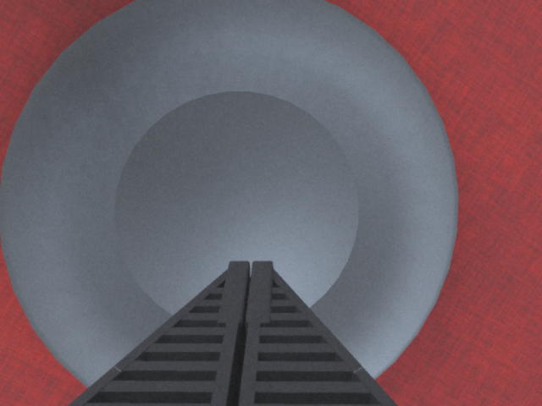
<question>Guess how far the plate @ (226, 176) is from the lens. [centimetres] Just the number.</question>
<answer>24.2</answer>
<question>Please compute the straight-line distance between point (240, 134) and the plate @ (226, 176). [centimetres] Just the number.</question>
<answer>2.2</answer>
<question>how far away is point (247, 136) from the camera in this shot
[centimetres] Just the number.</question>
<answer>24.0</answer>
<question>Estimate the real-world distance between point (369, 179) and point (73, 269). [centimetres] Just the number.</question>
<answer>15.5</answer>
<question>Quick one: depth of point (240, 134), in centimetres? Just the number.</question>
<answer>24.0</answer>
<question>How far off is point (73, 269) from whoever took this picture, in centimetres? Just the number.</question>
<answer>22.9</answer>
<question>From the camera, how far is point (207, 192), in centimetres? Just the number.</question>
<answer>24.1</answer>
